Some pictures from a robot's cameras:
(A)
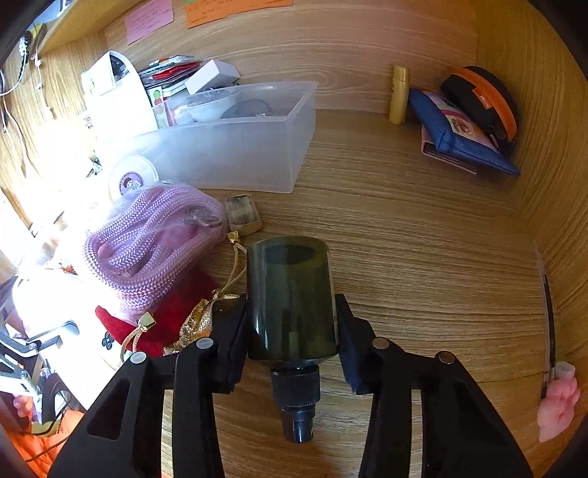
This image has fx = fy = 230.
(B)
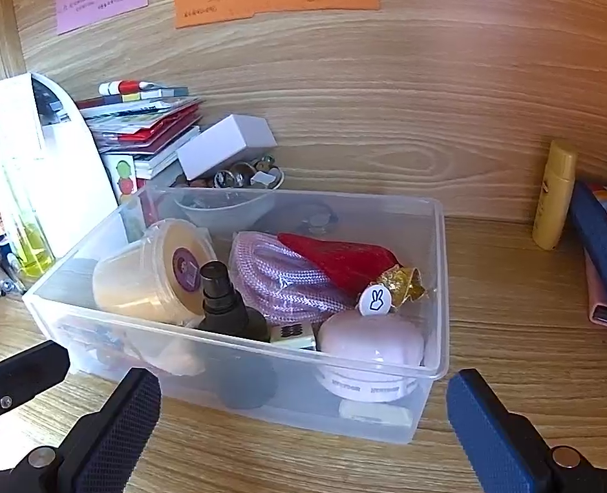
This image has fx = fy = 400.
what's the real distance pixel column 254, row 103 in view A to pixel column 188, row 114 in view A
The distance is about 12.8 centimeters.
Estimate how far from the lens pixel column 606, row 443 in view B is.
Estimated at 17.1 centimeters.
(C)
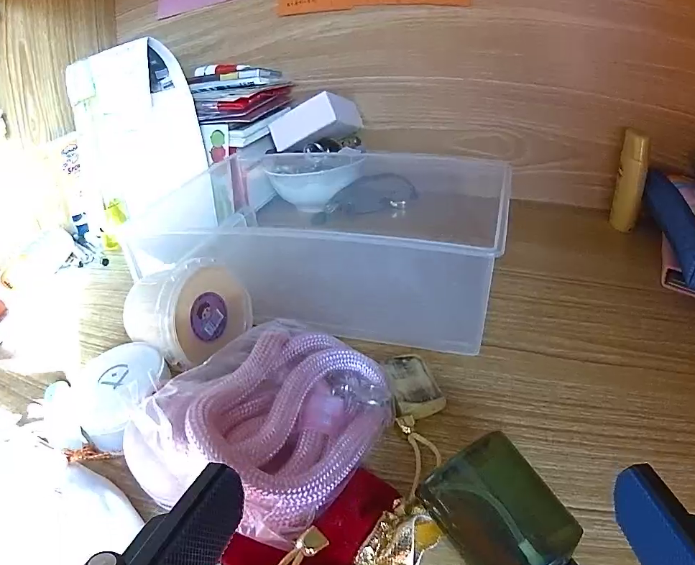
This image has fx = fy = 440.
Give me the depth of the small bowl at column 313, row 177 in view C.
Its depth is about 40.6 centimeters.
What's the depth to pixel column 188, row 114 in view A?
About 31.2 centimeters.
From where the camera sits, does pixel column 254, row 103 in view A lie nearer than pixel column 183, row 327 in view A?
No
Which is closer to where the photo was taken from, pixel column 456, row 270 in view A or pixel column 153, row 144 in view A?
It's pixel column 456, row 270 in view A.
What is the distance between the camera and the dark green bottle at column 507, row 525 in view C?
I'd say 12.2 centimeters.
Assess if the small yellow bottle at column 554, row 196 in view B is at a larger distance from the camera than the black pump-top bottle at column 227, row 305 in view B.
Yes
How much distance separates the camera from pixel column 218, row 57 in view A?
It's about 30.7 centimeters away.
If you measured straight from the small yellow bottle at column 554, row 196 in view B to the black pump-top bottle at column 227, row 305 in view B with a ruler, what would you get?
That's roughly 29.8 centimeters.
